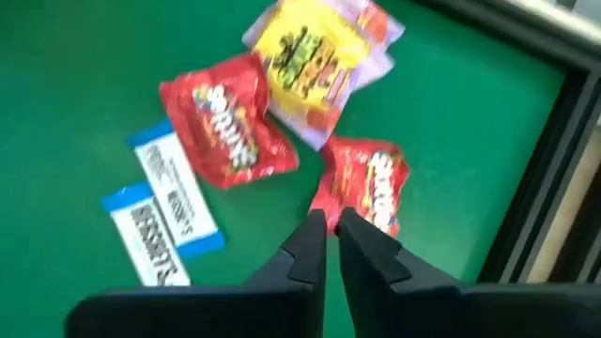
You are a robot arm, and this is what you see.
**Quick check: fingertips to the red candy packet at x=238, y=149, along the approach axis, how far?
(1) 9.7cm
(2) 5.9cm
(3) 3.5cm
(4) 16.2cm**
1

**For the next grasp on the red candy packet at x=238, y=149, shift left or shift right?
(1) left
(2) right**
1

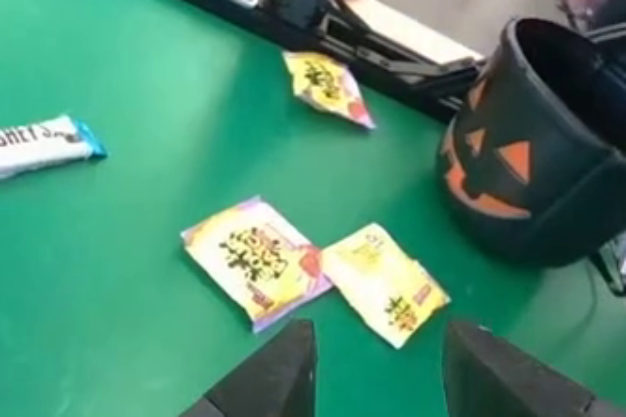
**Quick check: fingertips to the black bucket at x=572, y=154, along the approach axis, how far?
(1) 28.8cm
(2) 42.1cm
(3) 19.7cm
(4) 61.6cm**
1

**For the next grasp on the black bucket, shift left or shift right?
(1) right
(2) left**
1

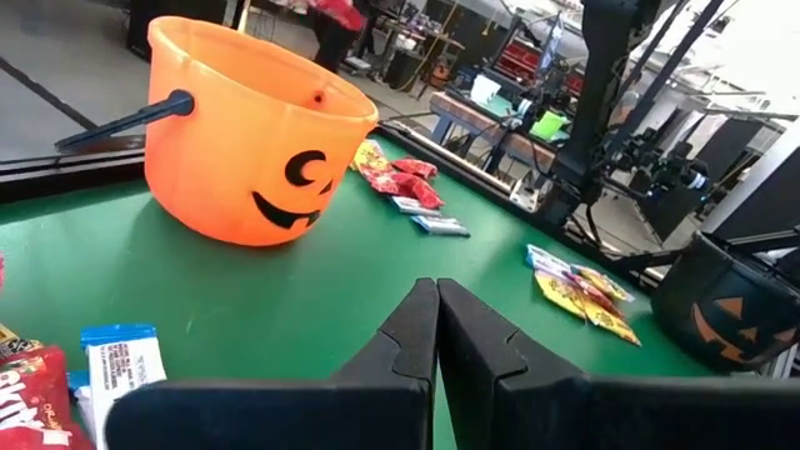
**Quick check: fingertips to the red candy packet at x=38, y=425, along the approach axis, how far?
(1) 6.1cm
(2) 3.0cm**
2

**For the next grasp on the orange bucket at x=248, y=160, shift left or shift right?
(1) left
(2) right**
1

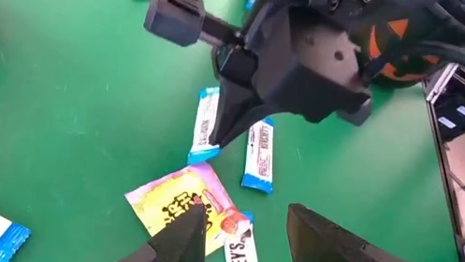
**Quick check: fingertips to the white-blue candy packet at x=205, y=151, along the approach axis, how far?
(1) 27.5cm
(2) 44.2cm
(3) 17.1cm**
3

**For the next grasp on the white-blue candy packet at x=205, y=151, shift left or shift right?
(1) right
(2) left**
2

